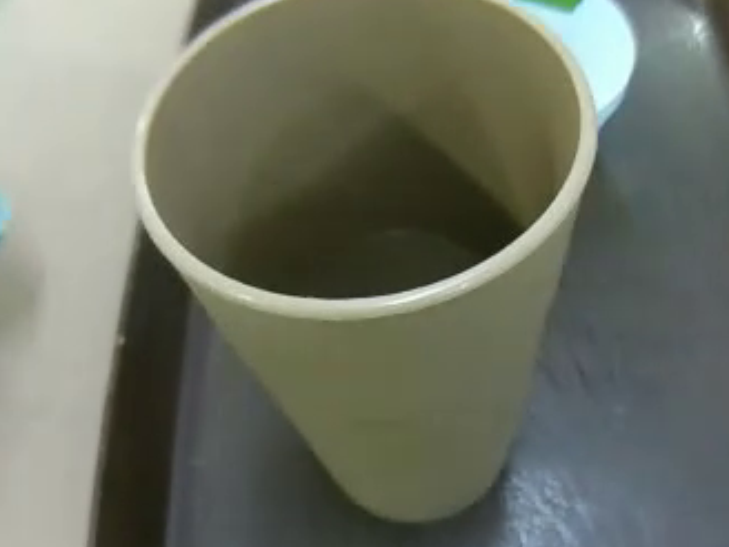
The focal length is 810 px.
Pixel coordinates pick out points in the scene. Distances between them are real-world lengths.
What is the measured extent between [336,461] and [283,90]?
0.317 feet

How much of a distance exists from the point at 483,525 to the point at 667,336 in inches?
4.06

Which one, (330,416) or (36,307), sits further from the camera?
(36,307)

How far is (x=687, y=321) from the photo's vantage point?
29.5 cm

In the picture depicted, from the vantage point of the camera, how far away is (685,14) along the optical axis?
0.398 m

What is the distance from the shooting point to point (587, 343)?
29.5cm

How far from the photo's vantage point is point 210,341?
31.4 centimetres

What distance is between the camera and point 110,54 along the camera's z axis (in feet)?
1.407

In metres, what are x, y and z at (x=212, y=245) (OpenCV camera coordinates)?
(-0.035, -0.007, 0.183)

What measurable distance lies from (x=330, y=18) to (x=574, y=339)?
0.171 meters

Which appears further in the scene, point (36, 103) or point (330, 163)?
point (36, 103)

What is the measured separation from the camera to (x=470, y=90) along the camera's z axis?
0.183 metres

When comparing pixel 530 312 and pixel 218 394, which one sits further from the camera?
pixel 218 394

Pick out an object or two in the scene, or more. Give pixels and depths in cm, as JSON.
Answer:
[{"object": "brown tumbler", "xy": [390, 316], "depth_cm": 12.5}]

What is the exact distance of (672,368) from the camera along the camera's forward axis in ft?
0.935

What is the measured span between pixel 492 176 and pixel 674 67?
0.727 ft

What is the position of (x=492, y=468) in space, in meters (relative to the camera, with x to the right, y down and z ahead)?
(0.039, 0.060, 0.242)

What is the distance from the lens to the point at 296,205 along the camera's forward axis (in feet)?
0.705
